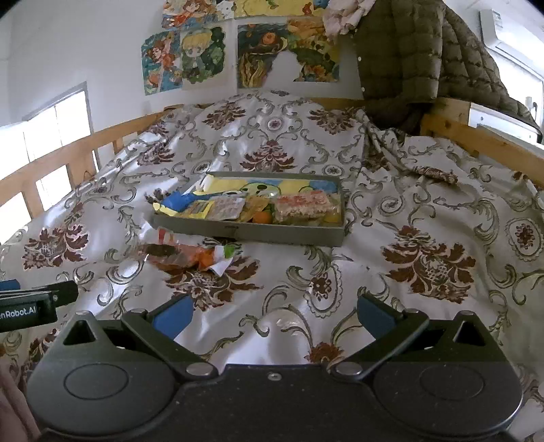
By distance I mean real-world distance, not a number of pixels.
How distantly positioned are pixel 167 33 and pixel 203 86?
42.4cm

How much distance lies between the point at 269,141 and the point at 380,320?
77.5 centimetres

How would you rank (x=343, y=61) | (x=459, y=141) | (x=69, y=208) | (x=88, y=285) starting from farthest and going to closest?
1. (x=343, y=61)
2. (x=459, y=141)
3. (x=69, y=208)
4. (x=88, y=285)

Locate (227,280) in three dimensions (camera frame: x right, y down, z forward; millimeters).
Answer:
(-69, 67, 363)

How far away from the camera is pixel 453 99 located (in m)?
0.552

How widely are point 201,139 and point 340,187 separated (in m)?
0.501

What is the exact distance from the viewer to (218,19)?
0.953 m

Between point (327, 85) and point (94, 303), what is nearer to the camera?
point (94, 303)

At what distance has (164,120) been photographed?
993 millimetres

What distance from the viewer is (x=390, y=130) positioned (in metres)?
0.786

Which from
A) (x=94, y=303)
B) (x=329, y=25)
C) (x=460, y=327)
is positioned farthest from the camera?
(x=329, y=25)

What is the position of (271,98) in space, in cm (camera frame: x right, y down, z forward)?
(-1.3, -53.1, 89.6)

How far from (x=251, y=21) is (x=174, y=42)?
438mm

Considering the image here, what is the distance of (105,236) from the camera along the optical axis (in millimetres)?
398

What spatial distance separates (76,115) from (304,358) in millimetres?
1962

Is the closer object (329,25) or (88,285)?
(88,285)

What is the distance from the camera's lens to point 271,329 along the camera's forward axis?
10.35 inches

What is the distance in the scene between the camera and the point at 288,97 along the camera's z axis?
91.1 centimetres

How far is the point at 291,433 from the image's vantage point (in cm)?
3.7

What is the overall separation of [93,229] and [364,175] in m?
0.611

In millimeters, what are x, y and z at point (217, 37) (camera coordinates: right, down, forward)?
(-301, -1033, 1011)

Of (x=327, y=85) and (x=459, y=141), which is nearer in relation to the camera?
(x=459, y=141)

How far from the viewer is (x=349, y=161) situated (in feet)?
2.332
